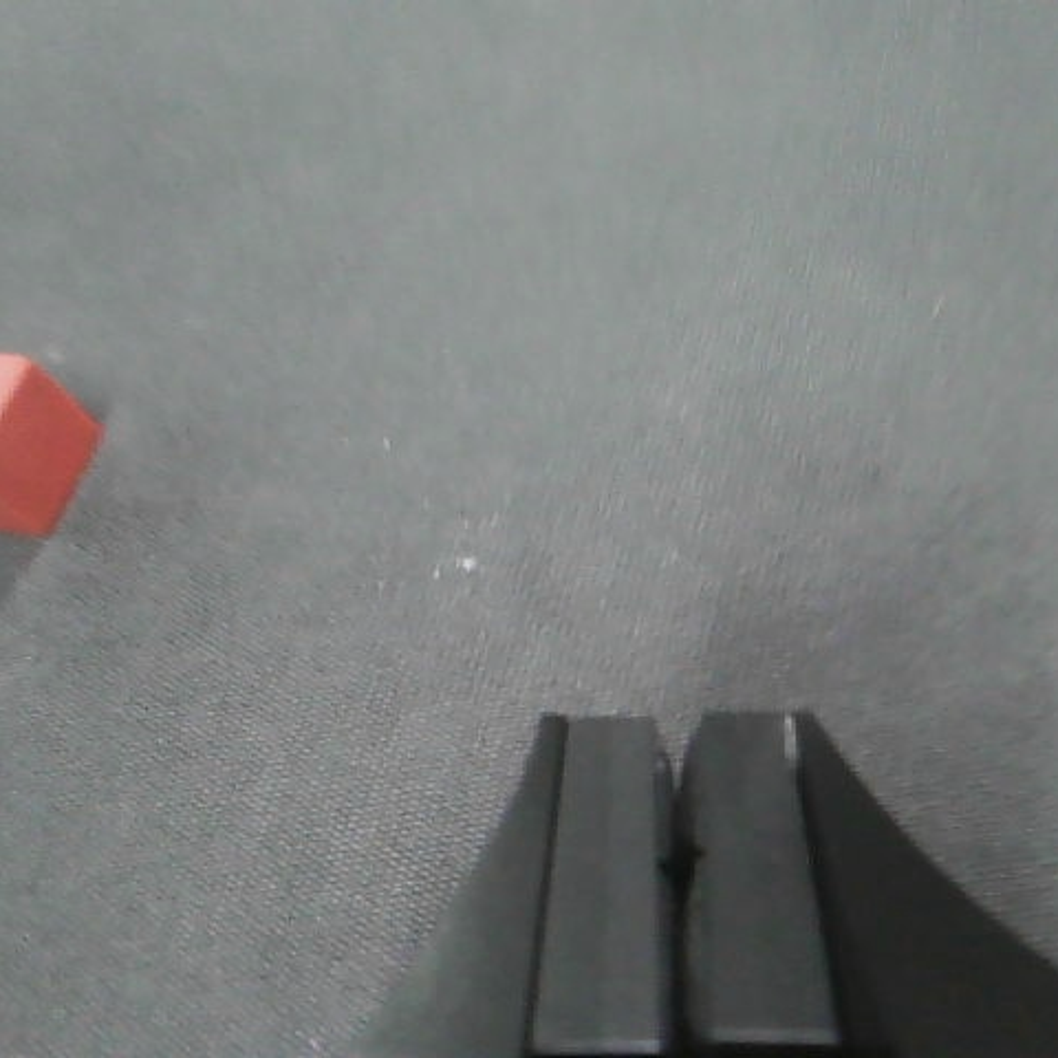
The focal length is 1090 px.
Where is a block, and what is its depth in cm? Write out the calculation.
Pixel: (25, 448)
Edge pixels: (31, 360), (31, 536)
Size in the image = 536 - 360 = 176 px
Physical size: about 4.6 cm
Depth = focal length * physical size / size in the image = 1090 * 4.6 / 176 = 28.5 cm
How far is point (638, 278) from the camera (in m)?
0.311
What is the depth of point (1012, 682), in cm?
24.9
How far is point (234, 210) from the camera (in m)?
0.341
